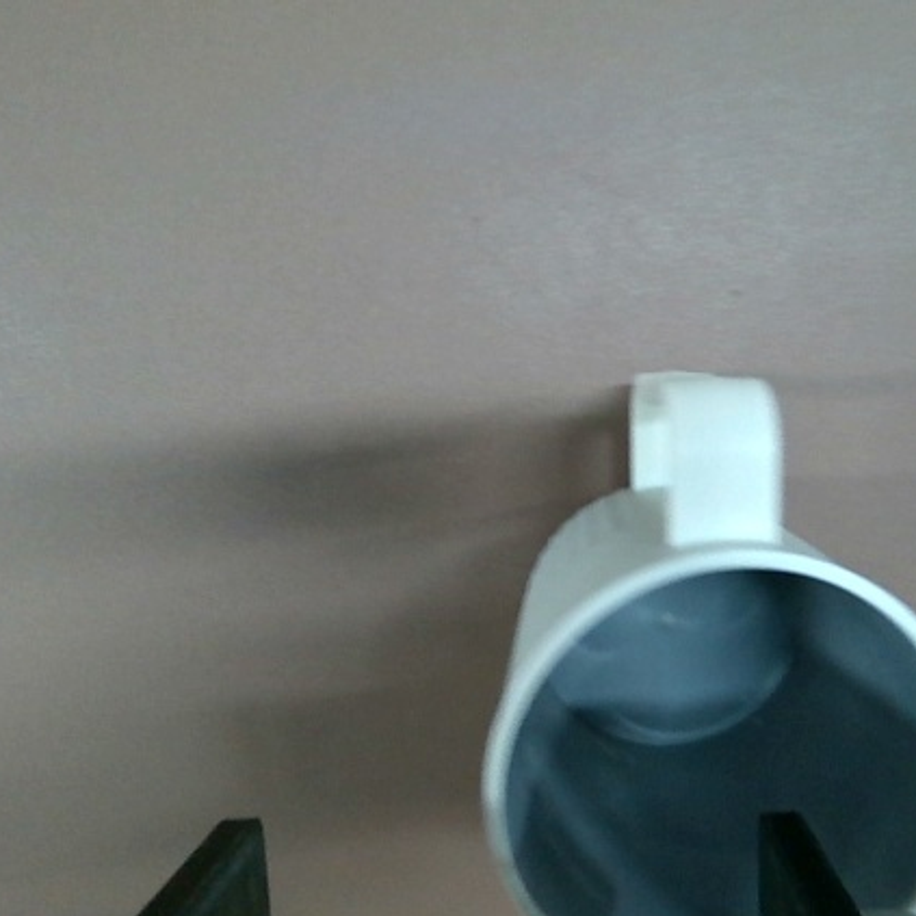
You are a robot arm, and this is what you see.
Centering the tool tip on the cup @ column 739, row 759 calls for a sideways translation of 5.4 centimetres to the right.
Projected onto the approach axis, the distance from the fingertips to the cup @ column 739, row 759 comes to 4.6 centimetres.
